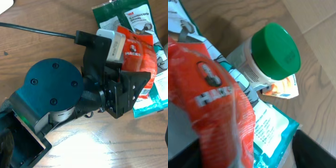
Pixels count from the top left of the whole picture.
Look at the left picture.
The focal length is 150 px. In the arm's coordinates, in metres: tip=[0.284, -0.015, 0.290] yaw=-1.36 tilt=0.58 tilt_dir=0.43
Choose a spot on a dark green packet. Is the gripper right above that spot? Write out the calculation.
Dark green packet: pixel (124, 19)
Spot straight below the gripper: (103, 112)
Error right in the picture: about 0.057 m
Error up in the picture: about 0.232 m
Picture right, in the arm's axes = (cos(yaw), sin(yaw)) = (cos(-1.36), sin(-1.36)) = (0.209, -0.978)
Picture up, in the arm's axes = (-sin(yaw), cos(yaw)) = (0.978, 0.209)
Move = error right * picture right + error up * picture up = 0.057 * (0.209, -0.978) + 0.232 * (0.978, 0.209) = (0.239, -0.007) m
Goal = tip + move = (0.284, -0.015) + (0.239, -0.007) = (0.523, -0.022) m
Distance to move = sqrt(0.239^2 + (-0.007)^2) = 0.239 m
Lined up (within 0.02 m)? 0.239 >= 0.02, so no
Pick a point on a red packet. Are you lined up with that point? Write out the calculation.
Red packet: pixel (138, 51)
Spot straight below the gripper: (103, 112)
Error right in the picture: about 0.075 m
Error up in the picture: about 0.125 m
Picture right, in the arm's axes = (cos(yaw), sin(yaw)) = (cos(-1.36), sin(-1.36)) = (0.209, -0.978)
Picture up, in the arm's axes = (-sin(yaw), cos(yaw)) = (0.978, 0.209)
Move = error right * picture right + error up * picture up = 0.075 * (0.209, -0.978) + 0.125 * (0.978, 0.209) = (0.138, -0.047) m
Goal = tip + move = (0.284, -0.015) + (0.138, -0.047) = (0.422, -0.062) m
Distance to move = sqrt(0.138^2 + (-0.047)^2) = 0.146 m
Lined up (within 0.02 m)? 0.146 >= 0.02, so no
